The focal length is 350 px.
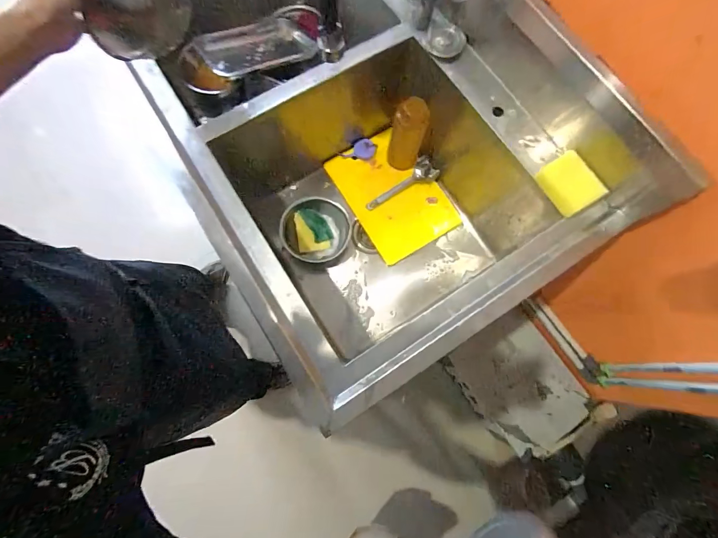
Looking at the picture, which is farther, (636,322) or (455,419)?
(455,419)

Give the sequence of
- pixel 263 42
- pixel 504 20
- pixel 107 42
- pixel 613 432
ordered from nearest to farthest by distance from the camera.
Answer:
pixel 107 42, pixel 504 20, pixel 263 42, pixel 613 432

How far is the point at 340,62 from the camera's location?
71.9 centimetres

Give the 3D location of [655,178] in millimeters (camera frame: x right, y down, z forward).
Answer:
(495, -151, 589)

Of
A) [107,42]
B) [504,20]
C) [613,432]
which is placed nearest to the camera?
[107,42]

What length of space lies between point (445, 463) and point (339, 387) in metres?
1.039

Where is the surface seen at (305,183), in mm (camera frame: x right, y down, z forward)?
(-152, -242, 997)

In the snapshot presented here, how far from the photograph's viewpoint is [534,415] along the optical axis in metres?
1.169

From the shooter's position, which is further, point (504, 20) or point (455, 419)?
point (455, 419)

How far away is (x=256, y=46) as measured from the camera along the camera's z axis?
3.266 feet

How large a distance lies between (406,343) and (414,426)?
103.7 cm

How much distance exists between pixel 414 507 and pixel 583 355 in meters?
0.829

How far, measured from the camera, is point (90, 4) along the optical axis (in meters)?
0.483

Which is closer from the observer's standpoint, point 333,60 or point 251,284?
point 251,284

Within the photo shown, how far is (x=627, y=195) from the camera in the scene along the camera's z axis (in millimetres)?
645

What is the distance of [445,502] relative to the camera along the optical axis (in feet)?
4.227

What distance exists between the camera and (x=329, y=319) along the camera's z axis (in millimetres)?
910

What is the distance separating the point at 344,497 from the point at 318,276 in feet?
3.093

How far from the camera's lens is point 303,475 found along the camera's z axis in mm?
1408

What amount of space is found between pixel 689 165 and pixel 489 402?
3.132 feet

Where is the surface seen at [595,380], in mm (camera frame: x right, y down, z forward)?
(719, 340, 1070)

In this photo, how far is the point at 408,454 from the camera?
4.700 feet

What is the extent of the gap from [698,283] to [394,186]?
682 mm
